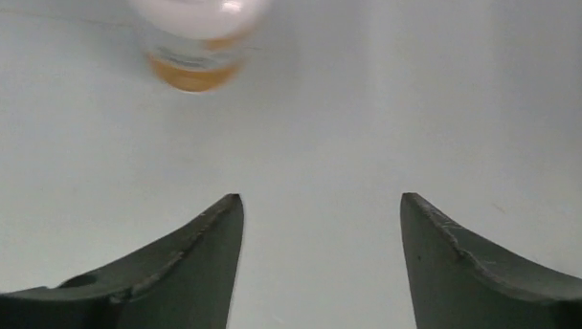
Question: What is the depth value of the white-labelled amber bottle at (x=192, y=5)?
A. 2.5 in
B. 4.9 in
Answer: B. 4.9 in

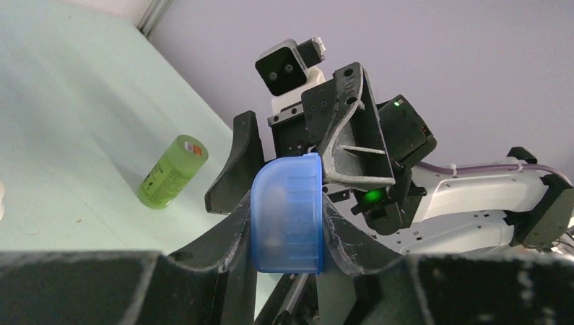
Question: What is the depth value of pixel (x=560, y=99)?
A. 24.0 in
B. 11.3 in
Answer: A. 24.0 in

